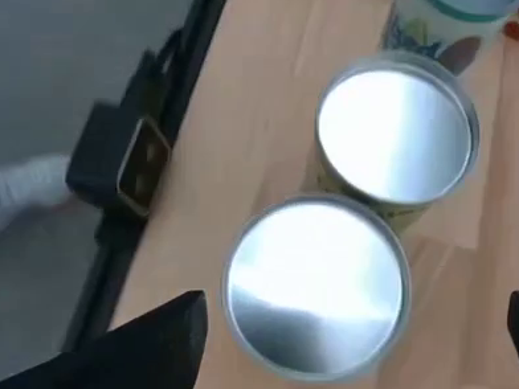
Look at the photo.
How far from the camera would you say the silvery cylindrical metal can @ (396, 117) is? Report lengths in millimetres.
In this image, the depth of the silvery cylindrical metal can @ (396, 117) is roughly 171 millimetres.
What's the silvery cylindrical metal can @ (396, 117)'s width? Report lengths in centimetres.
The width across the silvery cylindrical metal can @ (396, 117) works out to 6 centimetres.
